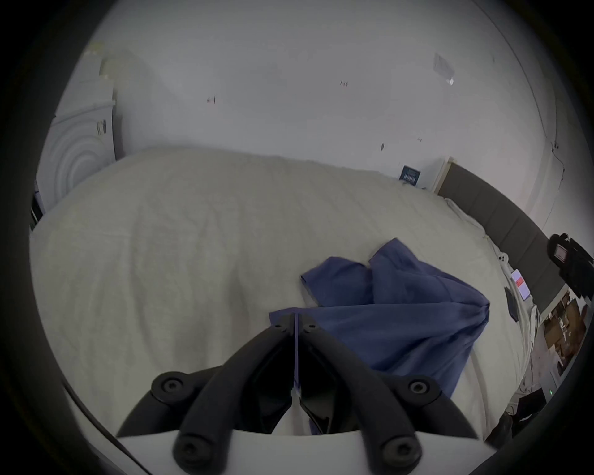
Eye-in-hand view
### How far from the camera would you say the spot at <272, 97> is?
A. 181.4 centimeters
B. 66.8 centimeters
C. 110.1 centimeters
B. 66.8 centimeters

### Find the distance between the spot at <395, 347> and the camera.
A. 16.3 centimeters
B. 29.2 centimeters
A. 16.3 centimeters

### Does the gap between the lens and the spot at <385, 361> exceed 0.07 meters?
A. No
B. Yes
B. Yes

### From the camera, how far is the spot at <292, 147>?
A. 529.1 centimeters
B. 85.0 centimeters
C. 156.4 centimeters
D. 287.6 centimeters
B. 85.0 centimeters

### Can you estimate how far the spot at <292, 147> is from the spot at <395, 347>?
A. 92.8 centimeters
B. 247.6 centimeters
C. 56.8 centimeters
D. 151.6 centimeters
A. 92.8 centimeters

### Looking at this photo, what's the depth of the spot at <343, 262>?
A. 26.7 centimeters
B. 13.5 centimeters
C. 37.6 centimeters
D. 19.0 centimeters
A. 26.7 centimeters

